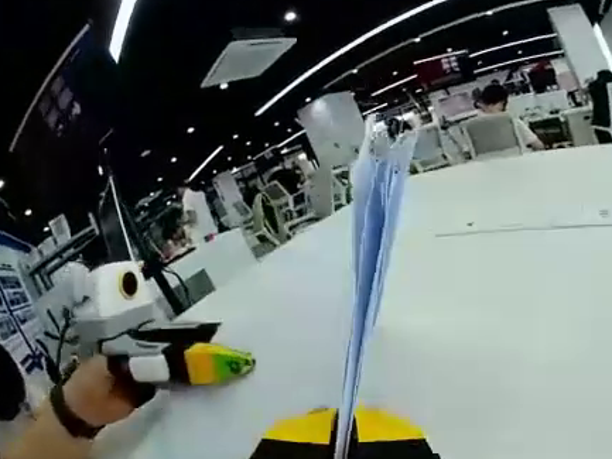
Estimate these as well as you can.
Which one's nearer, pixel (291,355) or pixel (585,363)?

Pixel (585,363)

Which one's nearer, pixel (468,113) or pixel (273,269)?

Pixel (273,269)

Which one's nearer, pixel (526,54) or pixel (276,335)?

Pixel (276,335)

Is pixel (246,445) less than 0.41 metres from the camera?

Yes

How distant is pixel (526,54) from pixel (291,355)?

6.755 metres

